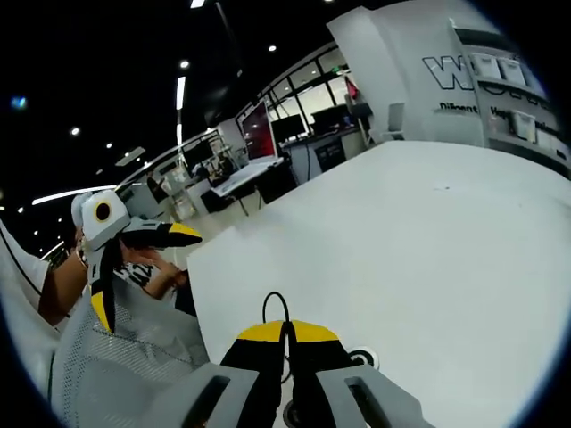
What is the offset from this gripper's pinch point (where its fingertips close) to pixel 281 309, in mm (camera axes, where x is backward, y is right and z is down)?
(-121, -13, 55)

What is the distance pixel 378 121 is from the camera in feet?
5.556

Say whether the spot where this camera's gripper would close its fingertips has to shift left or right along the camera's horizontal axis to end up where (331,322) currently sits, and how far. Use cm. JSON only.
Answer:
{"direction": "right", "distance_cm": 4.8}

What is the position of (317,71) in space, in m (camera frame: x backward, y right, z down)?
(-2.469, 0.512, -2.725)

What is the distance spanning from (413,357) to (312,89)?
12.159 ft

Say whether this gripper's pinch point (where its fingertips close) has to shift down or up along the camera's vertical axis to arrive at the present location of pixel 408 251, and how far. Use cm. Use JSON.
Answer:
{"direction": "up", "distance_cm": 2.4}

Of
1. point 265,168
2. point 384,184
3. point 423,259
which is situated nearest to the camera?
point 423,259

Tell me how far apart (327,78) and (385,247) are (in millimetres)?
3360

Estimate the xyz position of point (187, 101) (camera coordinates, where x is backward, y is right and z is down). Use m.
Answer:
(-2.714, -1.960, -2.460)

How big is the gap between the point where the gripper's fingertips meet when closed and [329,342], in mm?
52

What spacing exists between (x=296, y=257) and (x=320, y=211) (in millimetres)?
153

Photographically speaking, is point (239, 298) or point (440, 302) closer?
point (440, 302)

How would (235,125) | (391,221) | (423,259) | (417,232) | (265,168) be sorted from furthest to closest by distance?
(235,125) → (265,168) → (391,221) → (417,232) → (423,259)

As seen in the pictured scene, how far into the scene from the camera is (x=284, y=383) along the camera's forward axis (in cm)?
15.3

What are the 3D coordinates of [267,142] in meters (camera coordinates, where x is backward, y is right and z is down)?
(-0.648, -0.077, -0.313)

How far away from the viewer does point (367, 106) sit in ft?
5.608

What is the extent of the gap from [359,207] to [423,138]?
158.3 cm

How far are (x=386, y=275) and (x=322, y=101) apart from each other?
3.407 metres

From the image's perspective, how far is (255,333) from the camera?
83 mm

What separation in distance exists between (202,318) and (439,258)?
0.389 metres

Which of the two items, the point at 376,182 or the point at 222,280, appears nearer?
the point at 222,280

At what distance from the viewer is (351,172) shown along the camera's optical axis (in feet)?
1.968

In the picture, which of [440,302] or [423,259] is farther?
[423,259]

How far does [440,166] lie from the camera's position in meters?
0.414

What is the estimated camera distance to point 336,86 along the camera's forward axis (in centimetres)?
238.3

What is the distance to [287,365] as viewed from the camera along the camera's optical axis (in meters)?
0.172

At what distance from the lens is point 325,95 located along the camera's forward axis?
2.640 metres
